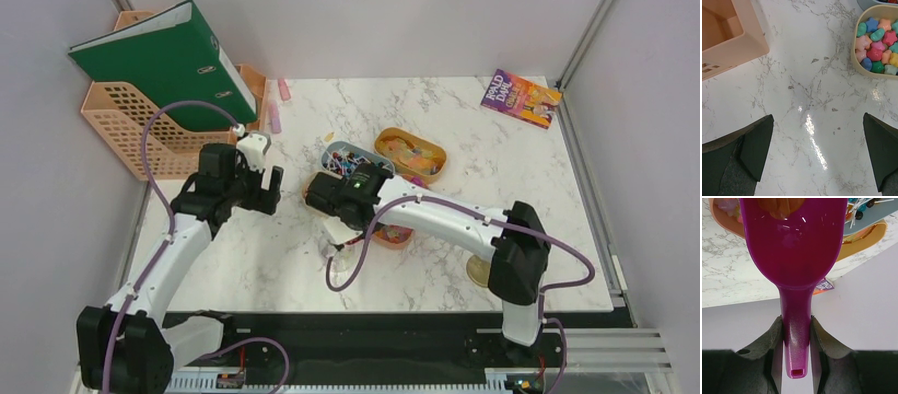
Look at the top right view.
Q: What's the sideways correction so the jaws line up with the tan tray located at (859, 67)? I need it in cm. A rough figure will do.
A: right: 6
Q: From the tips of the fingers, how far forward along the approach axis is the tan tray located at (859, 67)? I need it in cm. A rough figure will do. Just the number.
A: 11
